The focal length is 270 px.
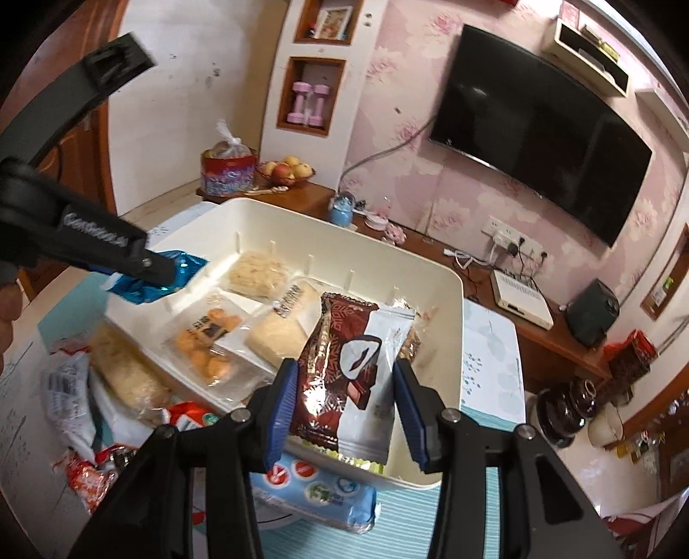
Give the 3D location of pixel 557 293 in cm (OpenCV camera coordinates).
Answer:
(117.5, -1.4, 111.2)

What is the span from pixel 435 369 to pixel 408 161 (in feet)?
3.625

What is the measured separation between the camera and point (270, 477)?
0.130 m

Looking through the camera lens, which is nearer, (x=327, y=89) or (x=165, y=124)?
(x=327, y=89)

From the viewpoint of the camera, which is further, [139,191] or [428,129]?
[139,191]

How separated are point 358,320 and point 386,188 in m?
1.210

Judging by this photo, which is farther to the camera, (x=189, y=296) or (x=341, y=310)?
(x=189, y=296)

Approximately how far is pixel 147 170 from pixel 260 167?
124.3cm

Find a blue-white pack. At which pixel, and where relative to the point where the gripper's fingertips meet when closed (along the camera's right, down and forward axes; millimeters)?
[318,494], offset (-17, 86, -1)

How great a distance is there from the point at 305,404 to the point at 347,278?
25.0cm

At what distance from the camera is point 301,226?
1.077ft

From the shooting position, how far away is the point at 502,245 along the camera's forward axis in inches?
43.27

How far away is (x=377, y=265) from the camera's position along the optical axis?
32.6cm

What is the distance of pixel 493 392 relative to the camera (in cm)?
28.1

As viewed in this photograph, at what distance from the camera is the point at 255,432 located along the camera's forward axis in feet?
0.233

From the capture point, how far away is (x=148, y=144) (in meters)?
1.282

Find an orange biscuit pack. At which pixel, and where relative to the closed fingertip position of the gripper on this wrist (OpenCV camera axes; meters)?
(207, 342), offset (-0.127, 0.006, 0.087)

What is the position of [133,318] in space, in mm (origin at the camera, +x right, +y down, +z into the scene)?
(-222, 24, 209)

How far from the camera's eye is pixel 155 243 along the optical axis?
0.354 m
